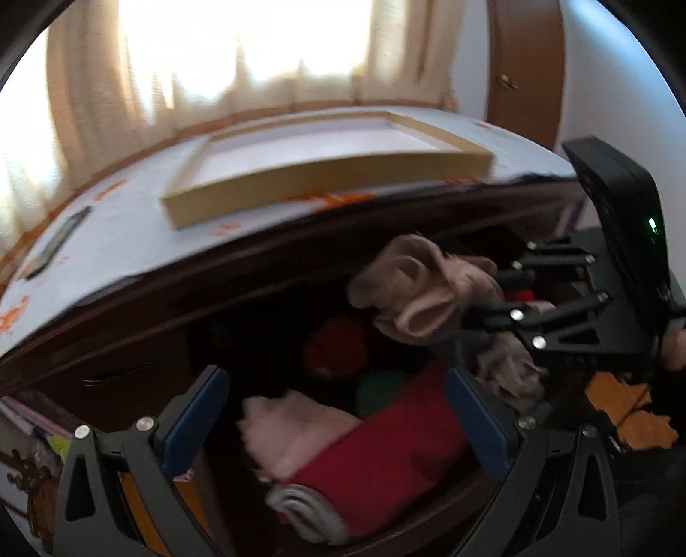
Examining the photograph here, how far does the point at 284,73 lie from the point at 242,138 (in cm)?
32.1

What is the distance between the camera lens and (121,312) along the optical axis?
100 millimetres

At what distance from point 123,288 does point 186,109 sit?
532 millimetres

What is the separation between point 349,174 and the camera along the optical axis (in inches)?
5.42

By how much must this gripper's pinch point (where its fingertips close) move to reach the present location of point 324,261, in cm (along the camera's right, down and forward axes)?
(-0.6, -5.1, 0.4)

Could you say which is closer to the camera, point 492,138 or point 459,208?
point 459,208

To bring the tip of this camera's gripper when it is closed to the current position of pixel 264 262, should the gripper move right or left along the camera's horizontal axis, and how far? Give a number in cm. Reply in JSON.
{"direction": "left", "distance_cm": 3.4}

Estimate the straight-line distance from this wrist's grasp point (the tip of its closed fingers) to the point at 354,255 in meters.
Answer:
0.057

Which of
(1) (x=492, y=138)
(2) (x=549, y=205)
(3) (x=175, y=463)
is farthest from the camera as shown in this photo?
(1) (x=492, y=138)

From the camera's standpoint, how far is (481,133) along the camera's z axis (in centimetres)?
32.9

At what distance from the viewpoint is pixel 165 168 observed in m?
0.258

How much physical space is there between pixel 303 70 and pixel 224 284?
590 mm

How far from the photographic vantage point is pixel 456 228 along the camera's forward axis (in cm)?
15.9

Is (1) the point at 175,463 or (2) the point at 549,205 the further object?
(2) the point at 549,205

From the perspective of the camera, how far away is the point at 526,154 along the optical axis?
0.263 meters

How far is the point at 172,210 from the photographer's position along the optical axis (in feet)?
0.398

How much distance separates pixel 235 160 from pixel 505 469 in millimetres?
300

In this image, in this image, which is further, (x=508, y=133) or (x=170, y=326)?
(x=508, y=133)

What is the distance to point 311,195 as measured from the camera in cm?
14.2

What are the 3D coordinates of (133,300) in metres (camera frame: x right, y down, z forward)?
(-0.100, 0.003, 0.101)

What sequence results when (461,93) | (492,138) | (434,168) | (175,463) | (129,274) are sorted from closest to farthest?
(175,463), (129,274), (434,168), (492,138), (461,93)

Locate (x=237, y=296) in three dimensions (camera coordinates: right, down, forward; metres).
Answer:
(-0.049, 0.002, 0.125)

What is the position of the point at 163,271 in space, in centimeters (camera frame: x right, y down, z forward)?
(-8.6, -1.1, 11.0)

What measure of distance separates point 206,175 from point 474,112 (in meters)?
0.920

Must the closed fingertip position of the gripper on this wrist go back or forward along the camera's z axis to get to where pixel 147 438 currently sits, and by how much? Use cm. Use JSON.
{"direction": "back", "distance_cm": 8.1}

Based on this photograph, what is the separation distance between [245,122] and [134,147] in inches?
10.66

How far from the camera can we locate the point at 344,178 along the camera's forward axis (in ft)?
0.457
